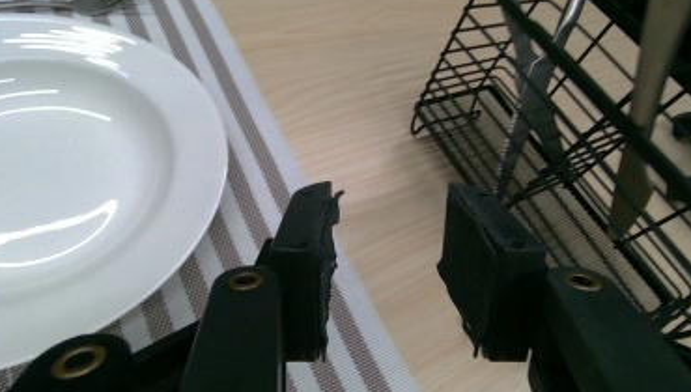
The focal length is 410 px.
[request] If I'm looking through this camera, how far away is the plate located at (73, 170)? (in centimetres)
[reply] Roughly 23.9 cm from the viewpoint.
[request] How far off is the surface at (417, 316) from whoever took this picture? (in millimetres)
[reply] That's 244 mm.
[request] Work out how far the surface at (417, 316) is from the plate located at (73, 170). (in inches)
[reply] I get 8.7 in.
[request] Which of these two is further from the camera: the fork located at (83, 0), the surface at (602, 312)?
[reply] The fork located at (83, 0).
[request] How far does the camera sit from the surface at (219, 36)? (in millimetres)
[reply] Approximately 330 mm.
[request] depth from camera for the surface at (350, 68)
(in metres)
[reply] Depth: 0.345 m.
